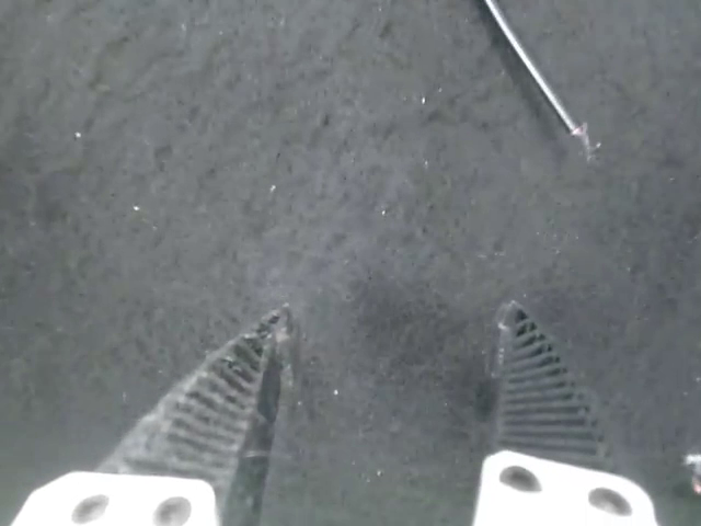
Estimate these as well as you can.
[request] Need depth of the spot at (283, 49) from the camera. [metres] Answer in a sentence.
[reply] From the viewpoint of this photo, the spot at (283, 49) is 0.152 metres away.
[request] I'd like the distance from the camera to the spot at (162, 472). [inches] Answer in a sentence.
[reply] From the lens, the spot at (162, 472) is about 3.1 inches away.
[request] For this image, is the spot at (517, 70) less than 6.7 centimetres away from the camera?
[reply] no
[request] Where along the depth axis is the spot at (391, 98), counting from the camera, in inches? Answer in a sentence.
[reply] The spot at (391, 98) has a depth from the camera of 6.1 inches.
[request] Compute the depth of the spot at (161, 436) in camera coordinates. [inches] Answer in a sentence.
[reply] The spot at (161, 436) has a depth from the camera of 3.4 inches.
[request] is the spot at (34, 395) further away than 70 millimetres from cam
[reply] yes
